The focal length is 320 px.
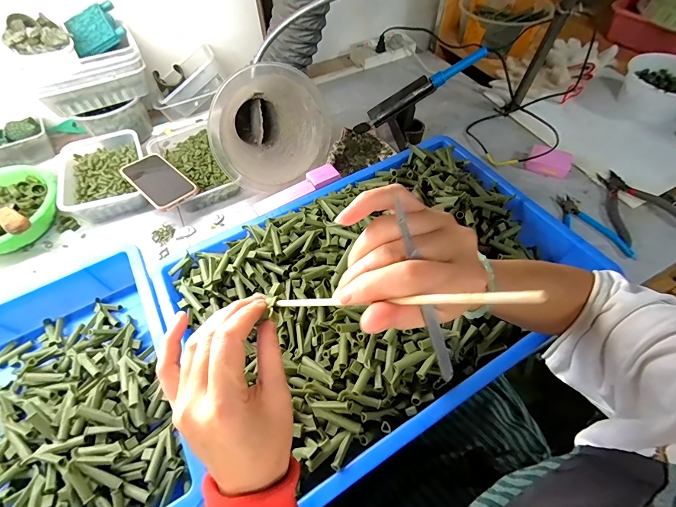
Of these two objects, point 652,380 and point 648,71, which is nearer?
point 652,380

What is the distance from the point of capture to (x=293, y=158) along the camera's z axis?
2.192ft

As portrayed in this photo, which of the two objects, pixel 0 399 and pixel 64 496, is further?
pixel 0 399

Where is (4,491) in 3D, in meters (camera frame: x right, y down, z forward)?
(-0.386, 0.276, 0.371)

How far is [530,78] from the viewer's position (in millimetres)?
766

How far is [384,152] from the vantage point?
2.316 ft

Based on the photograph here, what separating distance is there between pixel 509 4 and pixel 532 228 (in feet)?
3.41

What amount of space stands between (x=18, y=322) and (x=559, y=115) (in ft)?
3.63

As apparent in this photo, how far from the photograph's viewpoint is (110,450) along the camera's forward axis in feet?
1.23

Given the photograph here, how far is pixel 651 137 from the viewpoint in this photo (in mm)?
688

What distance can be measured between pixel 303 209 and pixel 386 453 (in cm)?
35.3

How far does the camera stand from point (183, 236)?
0.60 metres

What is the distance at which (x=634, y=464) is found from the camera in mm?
225

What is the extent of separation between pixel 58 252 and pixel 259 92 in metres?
0.48

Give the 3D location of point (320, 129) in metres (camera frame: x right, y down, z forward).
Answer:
(-0.033, -0.241, 0.622)

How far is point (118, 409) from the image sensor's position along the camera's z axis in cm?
39.8

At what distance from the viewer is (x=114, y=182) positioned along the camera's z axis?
2.109 feet

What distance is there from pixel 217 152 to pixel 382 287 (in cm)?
48.9

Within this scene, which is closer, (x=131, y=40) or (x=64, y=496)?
(x=64, y=496)

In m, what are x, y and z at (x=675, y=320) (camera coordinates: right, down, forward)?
(0.274, 0.055, 0.261)

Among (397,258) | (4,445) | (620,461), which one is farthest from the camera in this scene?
(4,445)

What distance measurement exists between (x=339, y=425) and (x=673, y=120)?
2.957 ft

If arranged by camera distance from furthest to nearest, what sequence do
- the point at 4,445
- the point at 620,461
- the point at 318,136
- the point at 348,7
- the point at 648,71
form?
the point at 348,7
the point at 648,71
the point at 318,136
the point at 4,445
the point at 620,461
